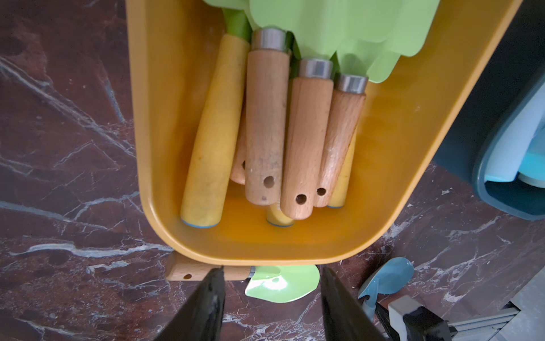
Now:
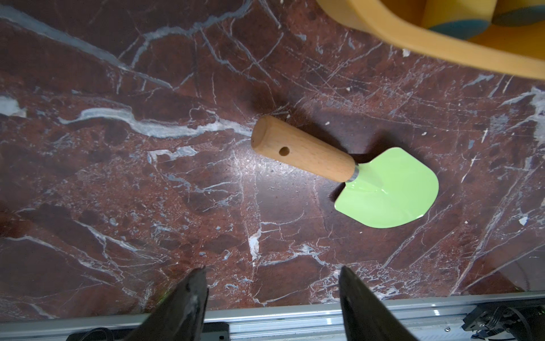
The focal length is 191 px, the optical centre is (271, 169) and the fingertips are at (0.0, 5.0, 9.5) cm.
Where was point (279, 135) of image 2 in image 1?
[182, 268]
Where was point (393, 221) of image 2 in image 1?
[294, 294]
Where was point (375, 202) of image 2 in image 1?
[277, 282]
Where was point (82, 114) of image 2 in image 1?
[30, 249]
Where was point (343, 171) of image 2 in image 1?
[238, 277]
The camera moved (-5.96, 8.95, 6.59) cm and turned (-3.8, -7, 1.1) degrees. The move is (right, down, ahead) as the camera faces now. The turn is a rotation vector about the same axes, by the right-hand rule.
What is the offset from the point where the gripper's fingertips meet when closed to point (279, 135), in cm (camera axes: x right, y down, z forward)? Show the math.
In image 1: (182, 268)
Lens distortion: small, but non-square pixels can throw off triangulation
Depth by eye ≈ 11.3 cm
Right of the camera = (x - centre x) × depth / focal length = (279 - 271) × 11.3 / 191 = 0.5 cm
Down from the camera = (y - centre y) × depth / focal length = (135 - 169) × 11.3 / 191 = -2.0 cm
From the fingertips = (right, down, depth) - fingertips = (0.5, -2.0, 11.3) - (0.0, 5.0, 9.5) = (0.5, -7.0, 1.8) cm
If I closed now, would that point be between the fingertips? no
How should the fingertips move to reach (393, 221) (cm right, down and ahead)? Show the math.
In image 1: (294, 294)
Lens distortion: small
Without the rotation = (294, 294) rotated by (3.8, 7, -1.1) degrees = (319, 279)
Shift in x = 319 - 393 = -74 px
Pixels from centre = 319 - 271 = 48 px
Depth = (focal length × move right - pixels from centre × move ahead) / shift = (191 × (-5.96) - 48 × 6.59) / (-74) = (-1138.36 - 316.32) / (-74) = -1454.68 / (-74) = 19.7 cm
Right of the camera ≈ 12.6 cm
Down from the camera ≈ 5.0 cm
From the fingertips = (right, down, depth) - fingertips = (12.6, 5.0, 19.7) - (0.0, 5.0, 9.5) = (12.6, 0.0, 10.2) cm
If I closed now, would that point be between the fingertips? no
